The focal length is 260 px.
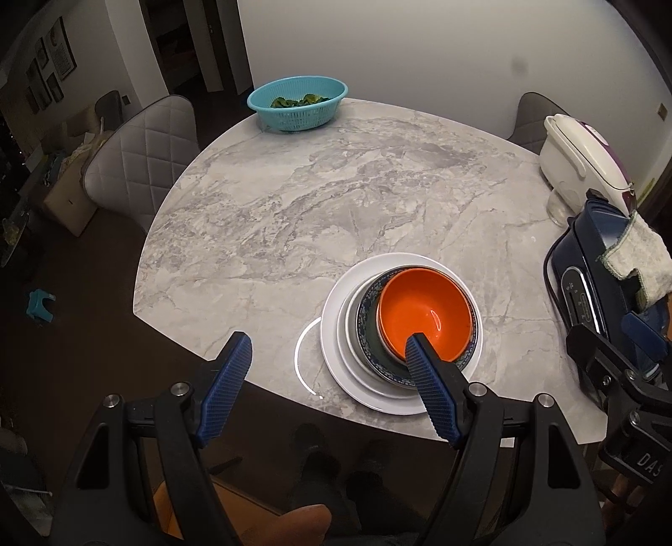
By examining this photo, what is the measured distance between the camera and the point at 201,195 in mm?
484

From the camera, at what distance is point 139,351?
3.693 ft

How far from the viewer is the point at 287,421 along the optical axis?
38.87 inches

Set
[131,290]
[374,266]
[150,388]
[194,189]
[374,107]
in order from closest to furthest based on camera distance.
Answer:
1. [374,266]
2. [194,189]
3. [374,107]
4. [150,388]
5. [131,290]

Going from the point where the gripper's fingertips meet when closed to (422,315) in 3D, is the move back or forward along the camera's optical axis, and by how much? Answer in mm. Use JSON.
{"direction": "forward", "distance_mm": 160}

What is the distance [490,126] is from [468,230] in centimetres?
94.4

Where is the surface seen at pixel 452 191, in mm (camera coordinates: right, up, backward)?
(248, 172, -468)

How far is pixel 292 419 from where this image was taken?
3.251 feet

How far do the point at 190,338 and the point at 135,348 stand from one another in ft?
4.041

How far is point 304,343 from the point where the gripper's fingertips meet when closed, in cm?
21.8

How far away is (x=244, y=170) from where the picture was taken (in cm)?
51.4

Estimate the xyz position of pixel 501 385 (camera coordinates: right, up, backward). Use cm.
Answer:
(24.5, -15.7, -29.1)

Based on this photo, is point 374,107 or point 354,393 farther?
point 374,107

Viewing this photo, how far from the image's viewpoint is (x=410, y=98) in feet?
3.062

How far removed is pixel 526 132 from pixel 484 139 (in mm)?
547

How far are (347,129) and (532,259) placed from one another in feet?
1.693

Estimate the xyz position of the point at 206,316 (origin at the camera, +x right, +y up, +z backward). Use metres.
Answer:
(-0.186, -0.062, -0.361)

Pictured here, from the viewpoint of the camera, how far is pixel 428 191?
46.5cm

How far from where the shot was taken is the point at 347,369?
300 mm

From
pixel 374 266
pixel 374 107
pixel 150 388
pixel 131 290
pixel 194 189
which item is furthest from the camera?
pixel 131 290

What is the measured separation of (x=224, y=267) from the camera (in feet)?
1.310

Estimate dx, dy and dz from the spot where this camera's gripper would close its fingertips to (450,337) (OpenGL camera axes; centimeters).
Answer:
(13.6, -3.5, -13.7)

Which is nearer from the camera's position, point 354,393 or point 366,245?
point 354,393

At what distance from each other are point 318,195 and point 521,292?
403mm

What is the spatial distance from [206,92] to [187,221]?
2.965 m

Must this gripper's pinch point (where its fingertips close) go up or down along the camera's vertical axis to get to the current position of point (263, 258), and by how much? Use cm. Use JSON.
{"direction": "up", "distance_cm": 6.3}

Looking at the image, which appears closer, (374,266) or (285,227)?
(374,266)
